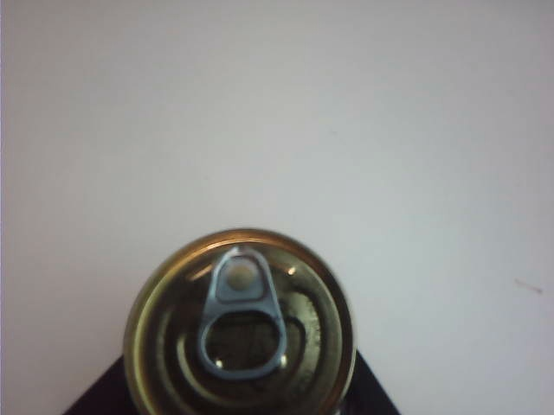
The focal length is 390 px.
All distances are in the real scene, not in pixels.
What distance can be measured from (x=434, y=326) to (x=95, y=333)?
15.9cm

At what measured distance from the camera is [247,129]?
250 mm

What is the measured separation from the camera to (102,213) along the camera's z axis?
22.0 centimetres

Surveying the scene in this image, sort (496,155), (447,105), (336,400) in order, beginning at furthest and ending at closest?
(447,105) → (496,155) → (336,400)

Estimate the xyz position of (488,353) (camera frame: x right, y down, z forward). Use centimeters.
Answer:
(9.3, 6.6, 17.8)

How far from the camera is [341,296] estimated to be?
9.7 cm

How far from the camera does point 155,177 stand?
9.12 inches

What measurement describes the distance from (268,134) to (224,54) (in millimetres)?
85

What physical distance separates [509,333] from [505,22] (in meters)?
0.242

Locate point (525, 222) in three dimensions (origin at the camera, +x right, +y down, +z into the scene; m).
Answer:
(0.130, 0.009, 0.212)

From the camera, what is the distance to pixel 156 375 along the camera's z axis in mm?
90

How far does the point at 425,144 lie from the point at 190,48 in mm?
182

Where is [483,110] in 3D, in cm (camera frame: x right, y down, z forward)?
(13.0, -6.2, 25.5)

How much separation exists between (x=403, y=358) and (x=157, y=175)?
16.5cm

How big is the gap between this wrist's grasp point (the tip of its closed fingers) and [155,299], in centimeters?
2.6

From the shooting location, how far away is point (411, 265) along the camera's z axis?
200 mm

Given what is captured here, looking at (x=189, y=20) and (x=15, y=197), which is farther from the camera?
(x=189, y=20)

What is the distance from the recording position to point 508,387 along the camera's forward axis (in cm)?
17.0

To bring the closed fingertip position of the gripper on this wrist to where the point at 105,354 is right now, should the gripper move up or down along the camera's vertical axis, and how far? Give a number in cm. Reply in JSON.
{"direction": "down", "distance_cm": 3.1}

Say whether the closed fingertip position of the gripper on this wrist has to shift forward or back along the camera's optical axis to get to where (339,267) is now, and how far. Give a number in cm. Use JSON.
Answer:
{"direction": "forward", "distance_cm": 10.4}

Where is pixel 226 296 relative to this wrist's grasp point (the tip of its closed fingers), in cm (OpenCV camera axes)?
(-0.5, -1.5, 0.2)

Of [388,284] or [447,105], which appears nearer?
[388,284]

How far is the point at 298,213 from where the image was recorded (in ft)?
0.713

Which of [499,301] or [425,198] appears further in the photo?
[425,198]

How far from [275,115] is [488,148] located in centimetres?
13.2

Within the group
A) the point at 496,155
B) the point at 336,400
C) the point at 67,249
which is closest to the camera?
the point at 336,400

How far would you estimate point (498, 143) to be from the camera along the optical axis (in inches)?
9.46
